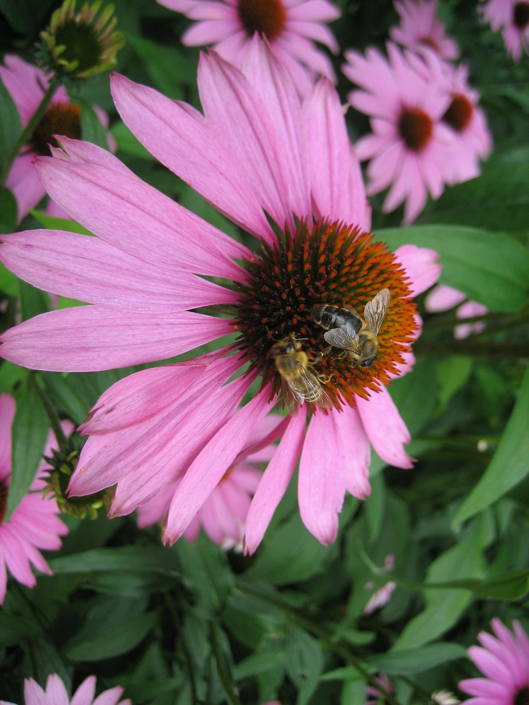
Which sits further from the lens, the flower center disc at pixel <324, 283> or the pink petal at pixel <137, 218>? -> flower center disc
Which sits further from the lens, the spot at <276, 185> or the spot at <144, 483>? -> spot at <276, 185>
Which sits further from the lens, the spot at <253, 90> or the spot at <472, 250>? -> spot at <472, 250>
